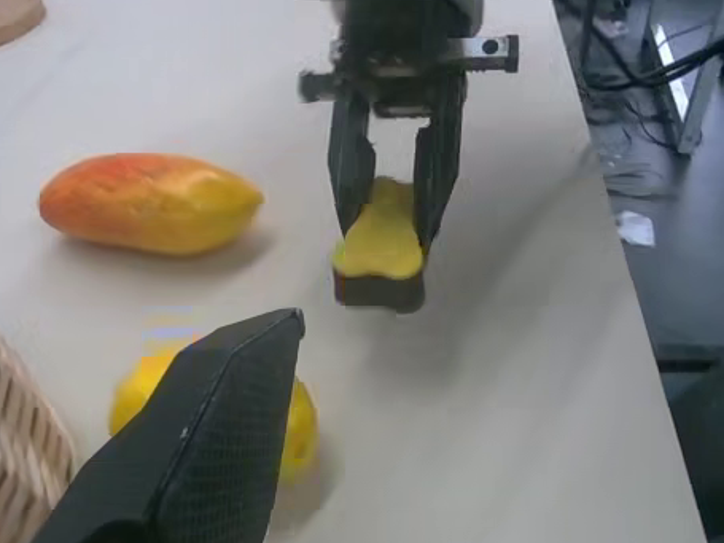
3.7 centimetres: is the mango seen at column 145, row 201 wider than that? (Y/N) Y
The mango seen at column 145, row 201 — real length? 10.8 centimetres
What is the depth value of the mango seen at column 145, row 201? 30.3 centimetres
